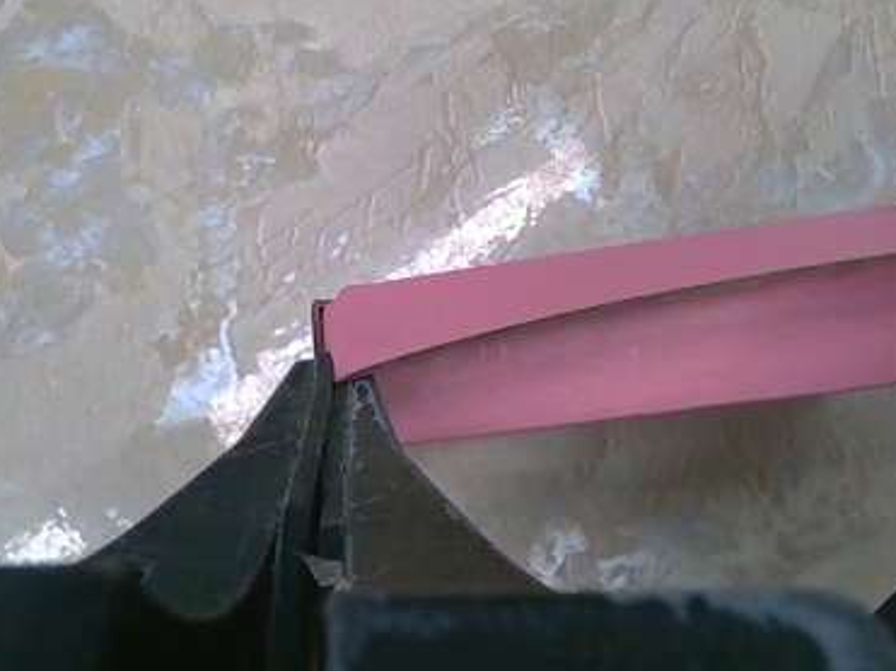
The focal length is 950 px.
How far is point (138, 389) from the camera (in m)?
0.23
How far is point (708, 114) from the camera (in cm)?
26.0
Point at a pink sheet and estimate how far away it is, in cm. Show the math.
Pixel: (894, 293)
Opposite edges: (700, 237), (723, 404)
Span in pixels = √((723 − 700)² + (404 − 237)²) = 169 px
Physical span ≈ 2.8 cm
Depth = focal length × physical span / span in pixels = 950 × 2.8 / 169 = 15.7 cm
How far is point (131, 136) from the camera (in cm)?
25.1
